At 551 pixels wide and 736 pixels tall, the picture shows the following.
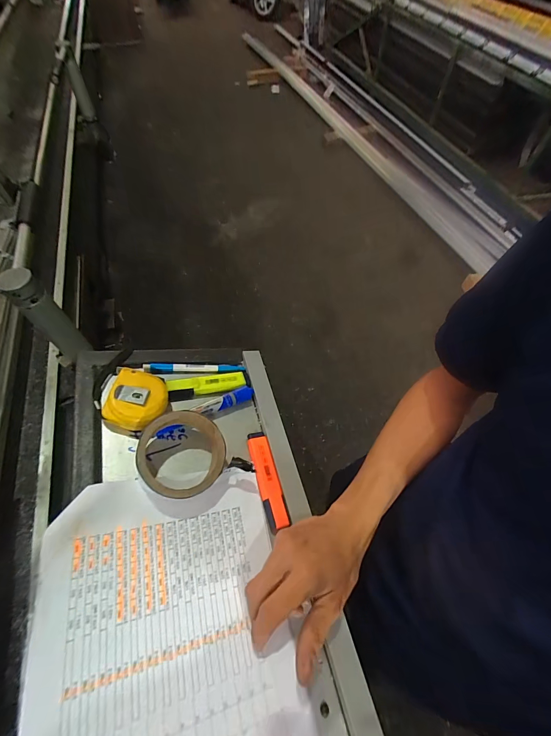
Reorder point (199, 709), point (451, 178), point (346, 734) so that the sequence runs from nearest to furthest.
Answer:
point (199, 709) < point (346, 734) < point (451, 178)

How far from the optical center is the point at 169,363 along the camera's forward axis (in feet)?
1.42

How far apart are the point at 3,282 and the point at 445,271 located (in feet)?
6.46

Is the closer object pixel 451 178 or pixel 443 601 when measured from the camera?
pixel 443 601

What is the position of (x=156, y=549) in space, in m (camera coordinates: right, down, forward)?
(-0.118, 0.179, 0.309)

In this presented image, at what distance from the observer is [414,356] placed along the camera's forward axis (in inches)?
64.58

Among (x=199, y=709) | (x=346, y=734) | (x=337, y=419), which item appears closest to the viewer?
(x=199, y=709)

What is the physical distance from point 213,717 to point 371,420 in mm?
1275

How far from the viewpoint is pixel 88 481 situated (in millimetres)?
328

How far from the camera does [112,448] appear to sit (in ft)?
1.15

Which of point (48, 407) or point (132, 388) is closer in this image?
point (132, 388)

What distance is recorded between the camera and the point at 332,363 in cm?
160.2

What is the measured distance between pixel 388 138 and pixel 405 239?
1.01m

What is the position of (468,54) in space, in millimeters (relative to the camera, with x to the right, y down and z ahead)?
(1069, -1730, 1721)

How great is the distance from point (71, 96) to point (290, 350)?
5.170 feet

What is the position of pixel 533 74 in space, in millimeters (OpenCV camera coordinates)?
(1288, -1461, 1555)

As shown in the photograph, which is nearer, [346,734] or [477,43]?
[346,734]

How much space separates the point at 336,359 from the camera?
1.62m

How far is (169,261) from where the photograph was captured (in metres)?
1.88

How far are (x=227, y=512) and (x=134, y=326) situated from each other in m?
1.52

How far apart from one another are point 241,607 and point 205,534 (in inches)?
2.98

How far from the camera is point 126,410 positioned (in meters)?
0.35

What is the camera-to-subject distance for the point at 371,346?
1.69 m
